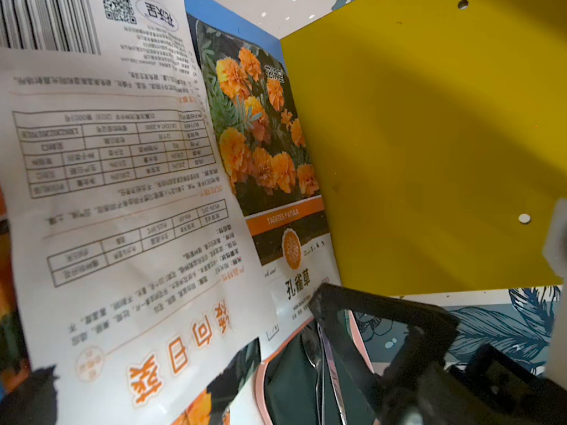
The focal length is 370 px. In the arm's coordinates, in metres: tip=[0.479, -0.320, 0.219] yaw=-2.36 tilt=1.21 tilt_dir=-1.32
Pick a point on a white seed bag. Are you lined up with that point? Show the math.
White seed bag: pixel (111, 169)
Spot straight below the gripper: (121, 379)
Error right in the picture ≈ -0.017 m
Error up in the picture ≈ 0.064 m
Picture right, in the arm's axes = (cos(yaw), sin(yaw)) = (cos(-2.36), sin(-2.36)) = (-0.710, -0.704)
Picture up, in the arm's axes = (-sin(yaw), cos(yaw)) = (0.704, -0.710)
Move = error right * picture right + error up * picture up = -0.017 * (-0.710, -0.704) + 0.064 * (0.704, -0.710) = (0.057, -0.033) m
Goal = tip + move = (0.479, -0.320) + (0.057, -0.033) = (0.536, -0.353) m
Distance to move = sqrt(0.057^2 + (-0.033)^2) = 0.066 m
Lined up (within 0.02 m)? 0.066 >= 0.02, so no
